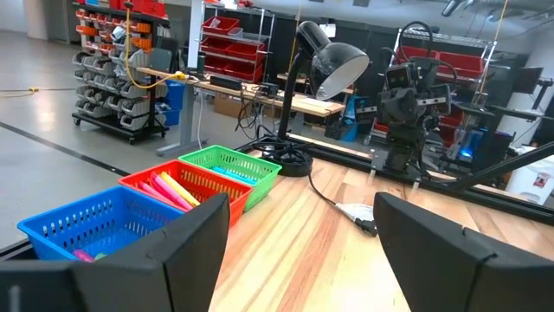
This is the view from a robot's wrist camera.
Figure out whether the blue bin located at [99, 224] lies left or right of the hand.
A: right
B: left
=> B
35 cm forward along the gripper axis — would that still leave it short of the blue bin located at [99, 224]?
A: No
B: Yes
=> A
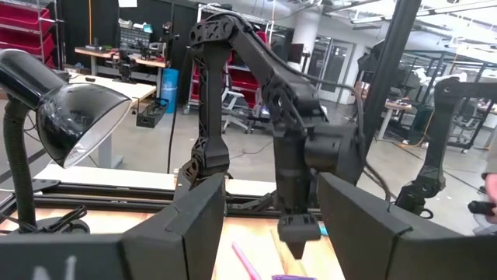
Figure out whether the pink marker lies left or right of the hand.
A: right
B: left
=> B
72 cm forward along the gripper axis — would that still leave it short of the pink marker?
A: Yes
B: No
=> B
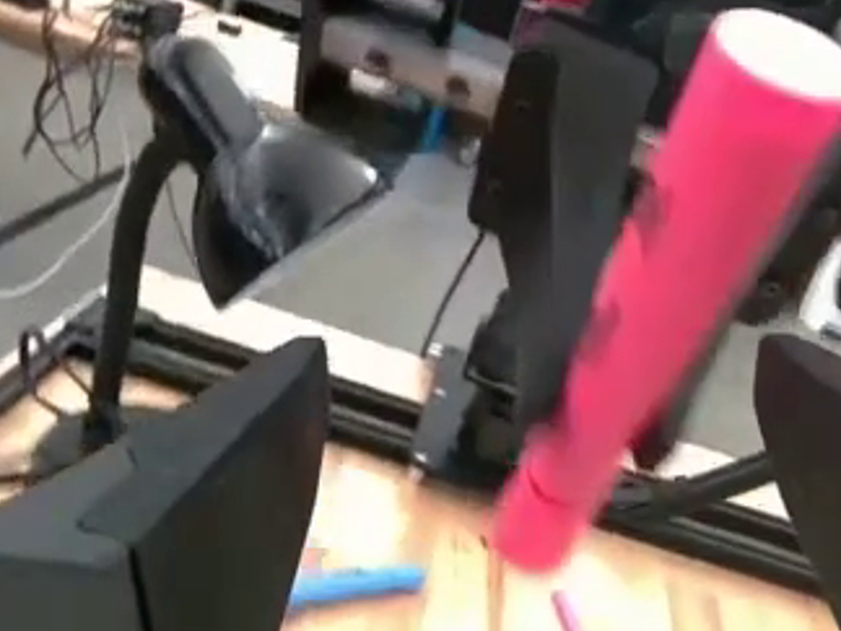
Figure out whether the red-pink marker located at [769, 99] lies left or right of the hand.
A: right
B: left
=> A
